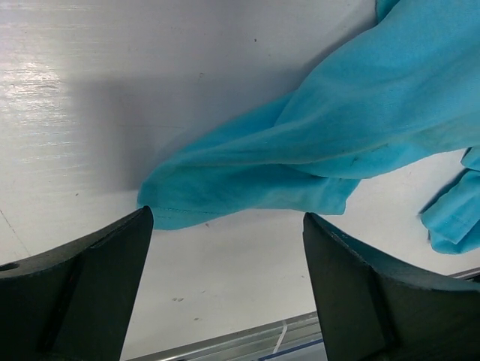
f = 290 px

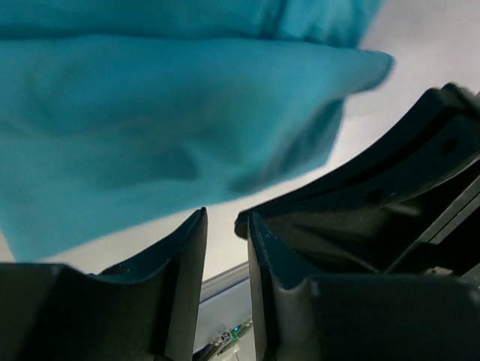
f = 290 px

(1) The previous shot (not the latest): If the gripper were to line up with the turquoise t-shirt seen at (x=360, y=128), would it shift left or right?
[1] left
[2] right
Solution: [2]
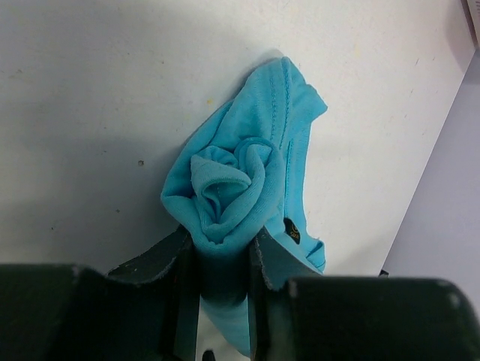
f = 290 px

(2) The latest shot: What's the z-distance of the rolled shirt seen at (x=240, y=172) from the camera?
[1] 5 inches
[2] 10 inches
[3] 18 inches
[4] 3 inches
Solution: [1]
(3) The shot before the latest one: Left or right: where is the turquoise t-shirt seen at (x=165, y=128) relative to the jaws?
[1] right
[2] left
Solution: [2]
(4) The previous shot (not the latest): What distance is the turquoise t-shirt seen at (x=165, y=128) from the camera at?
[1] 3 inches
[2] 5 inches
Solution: [2]
